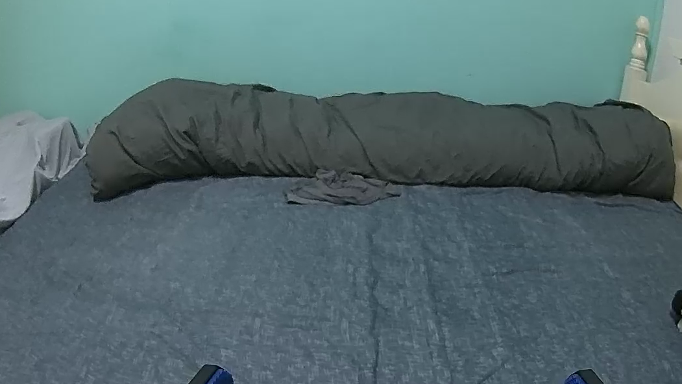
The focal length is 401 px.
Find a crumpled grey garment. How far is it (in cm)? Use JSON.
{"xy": [341, 190], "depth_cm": 96.4}
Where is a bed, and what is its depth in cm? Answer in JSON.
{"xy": [396, 300], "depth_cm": 67.6}
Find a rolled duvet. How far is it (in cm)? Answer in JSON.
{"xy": [384, 145], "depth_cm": 100.9}
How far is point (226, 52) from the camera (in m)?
1.11
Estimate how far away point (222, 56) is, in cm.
111.3
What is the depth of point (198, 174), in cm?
95.0
